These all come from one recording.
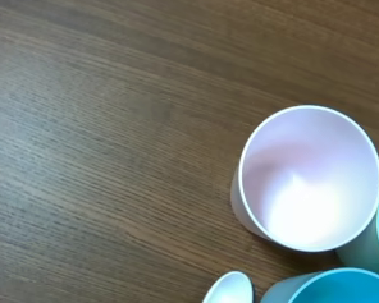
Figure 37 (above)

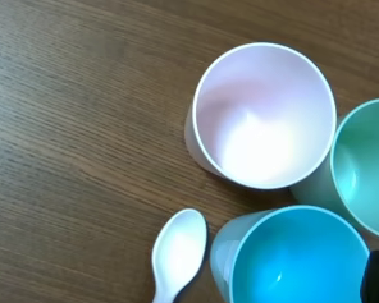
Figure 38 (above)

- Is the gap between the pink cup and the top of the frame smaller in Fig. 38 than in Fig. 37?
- yes
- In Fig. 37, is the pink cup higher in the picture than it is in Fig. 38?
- no
